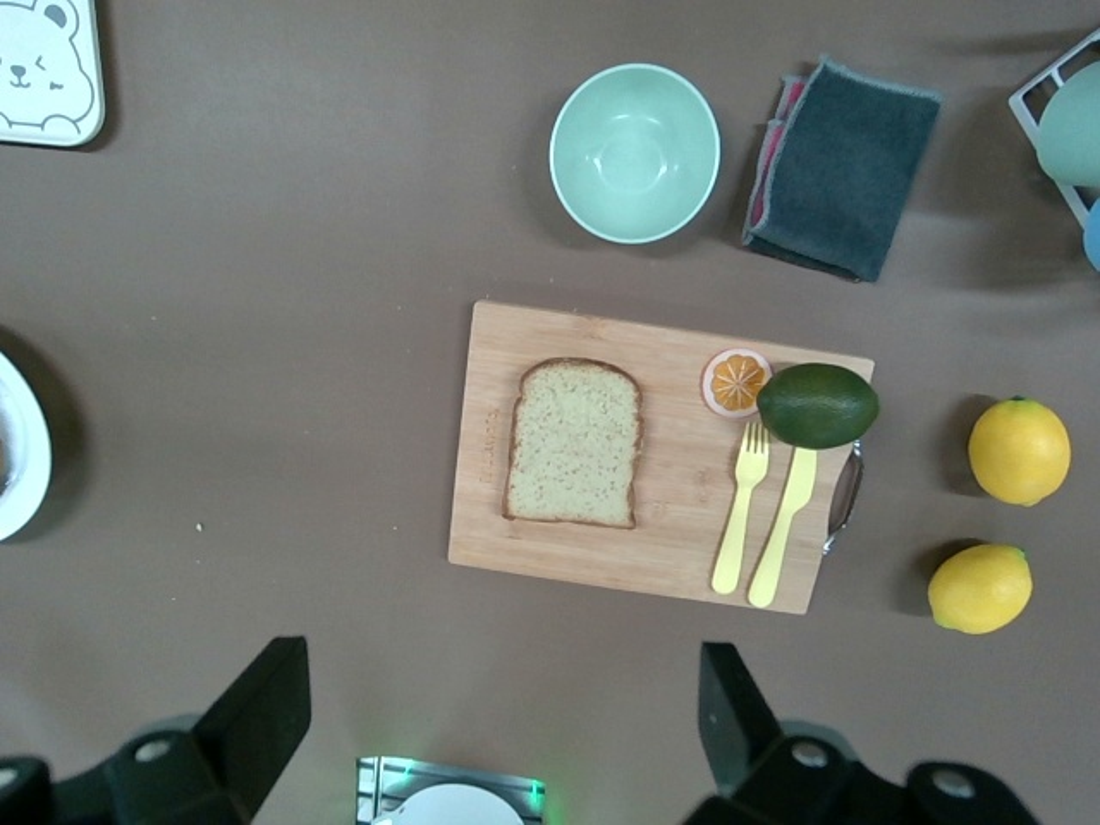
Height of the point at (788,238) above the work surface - 4 cm.
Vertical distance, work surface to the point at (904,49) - 0 cm.
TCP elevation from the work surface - 41 cm.
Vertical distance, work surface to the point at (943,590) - 3 cm.
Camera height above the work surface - 55 cm.
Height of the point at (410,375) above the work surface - 0 cm.
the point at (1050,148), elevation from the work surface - 6 cm.
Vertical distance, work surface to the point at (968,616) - 5 cm.
